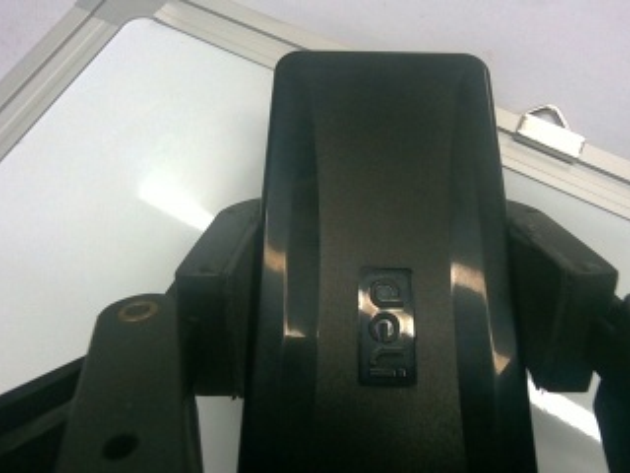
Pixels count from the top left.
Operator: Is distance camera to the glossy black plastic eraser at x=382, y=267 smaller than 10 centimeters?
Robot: Yes.
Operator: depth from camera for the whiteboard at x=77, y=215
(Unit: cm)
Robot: That's 12.4 centimeters.
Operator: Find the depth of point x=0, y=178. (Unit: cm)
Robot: It's 12.8 centimeters away.
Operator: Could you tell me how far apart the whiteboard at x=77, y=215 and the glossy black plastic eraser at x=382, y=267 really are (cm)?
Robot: 9.3 centimeters or so.
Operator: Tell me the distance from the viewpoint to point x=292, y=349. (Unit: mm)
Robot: I'd estimate 71 millimeters.
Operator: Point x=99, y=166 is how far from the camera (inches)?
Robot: Somewhere near 5.1 inches.
